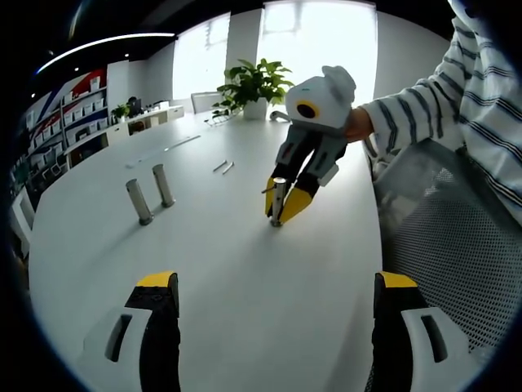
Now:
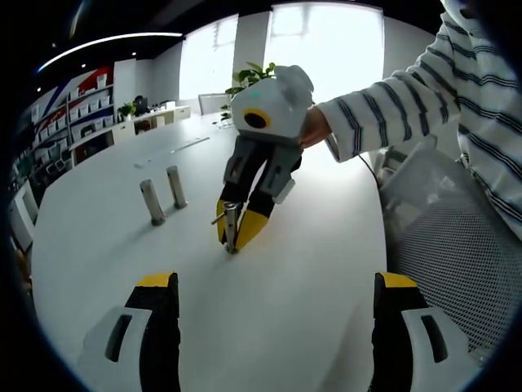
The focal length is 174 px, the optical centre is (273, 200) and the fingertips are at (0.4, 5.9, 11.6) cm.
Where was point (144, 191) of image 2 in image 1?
[130, 191]
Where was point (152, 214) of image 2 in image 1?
[139, 213]
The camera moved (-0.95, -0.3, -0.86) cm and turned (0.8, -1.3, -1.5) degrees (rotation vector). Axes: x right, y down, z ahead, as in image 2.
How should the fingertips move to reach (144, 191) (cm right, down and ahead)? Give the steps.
In image 1: (130, 191)
Lens distortion: too large to triangulate
Depth by eye ≈ 18.0 cm
Right of the camera ≈ -16.8 cm
Down from the camera ≈ -1.1 cm
Offset = (right, down, depth) − fingertips = (-16.8, -1.1, 18.0) − (0.4, 5.9, 11.6) = (-17.2, -7.0, 6.4) cm
Between the fingers? no
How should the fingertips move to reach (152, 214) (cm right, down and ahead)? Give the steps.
In image 1: (139, 213)
Lens distortion: too large to triangulate
Depth by eye ≈ 20.1 cm
Right of the camera ≈ -17.2 cm
Down from the camera ≈ 2.0 cm
Offset = (right, down, depth) − fingertips = (-17.2, 2.0, 20.1) − (0.4, 5.9, 11.6) = (-17.6, -3.9, 8.5) cm
Between the fingers? no
